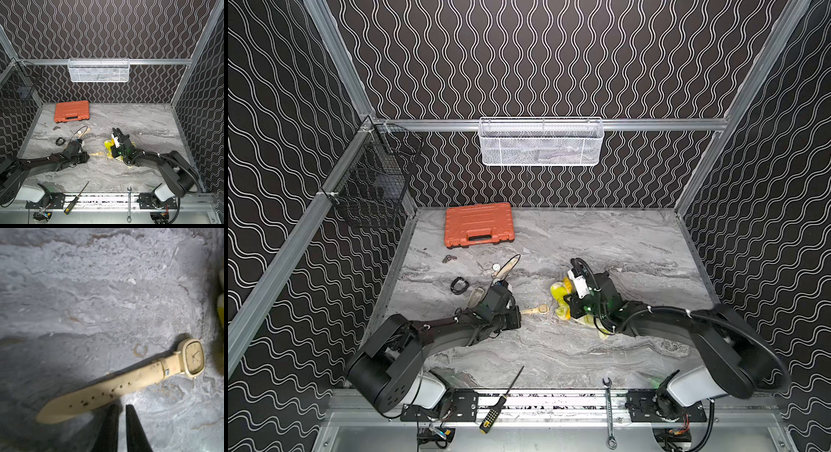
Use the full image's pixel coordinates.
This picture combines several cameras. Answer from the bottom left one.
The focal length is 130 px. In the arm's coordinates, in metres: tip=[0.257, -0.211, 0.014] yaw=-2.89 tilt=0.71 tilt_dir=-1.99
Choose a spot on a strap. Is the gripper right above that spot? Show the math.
Strap: at (101, 396)
Spot straight below the gripper: (118, 408)
Offset right in the picture: about -0.015 m
Offset up in the picture: about 0.012 m
Picture right, in the arm's axes = (cos(yaw), sin(yaw)) = (cos(-2.89), sin(-2.89)) = (-0.969, -0.249)
Picture up, in the arm's axes = (-sin(yaw), cos(yaw)) = (0.249, -0.969)
Move = offset right * picture right + offset up * picture up = -0.015 * (-0.969, -0.249) + 0.012 * (0.249, -0.969) = (0.018, -0.008) m
Target = tip + move = (0.257, -0.211) + (0.018, -0.008) = (0.275, -0.219) m
Distance to move = sqrt(0.018^2 + (-0.008)^2) = 0.01970 m
Lined up (within 0.02 m)? 0.01970 < 0.02, so yes
